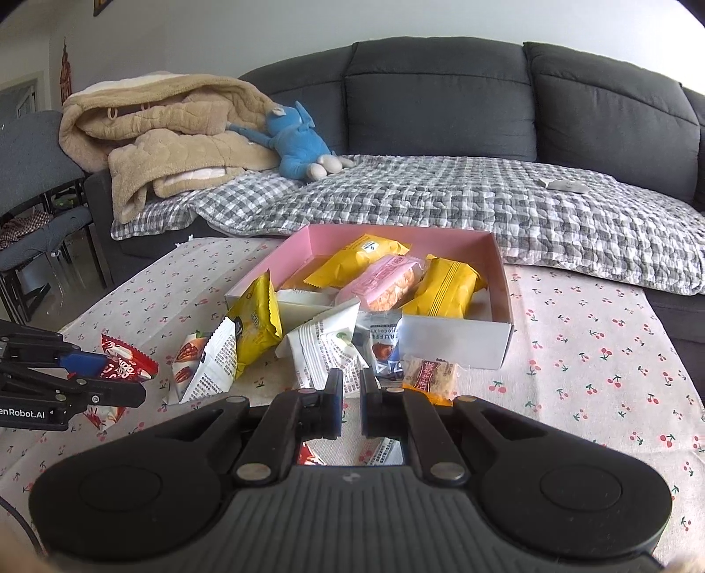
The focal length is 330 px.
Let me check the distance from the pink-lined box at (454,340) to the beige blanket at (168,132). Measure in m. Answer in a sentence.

Measured in 3D, the distance from the pink-lined box at (454,340) to the beige blanket at (168,132) is 0.957 metres.

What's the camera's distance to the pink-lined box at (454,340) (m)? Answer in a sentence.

The pink-lined box at (454,340) appears at a camera distance of 0.242 metres.

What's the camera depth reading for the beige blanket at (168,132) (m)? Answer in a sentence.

The beige blanket at (168,132) appears at a camera distance of 0.763 metres.

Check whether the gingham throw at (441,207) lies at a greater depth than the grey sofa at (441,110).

No

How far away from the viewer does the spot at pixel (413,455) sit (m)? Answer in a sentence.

The camera sees the spot at pixel (413,455) at a depth of 0.066 metres.

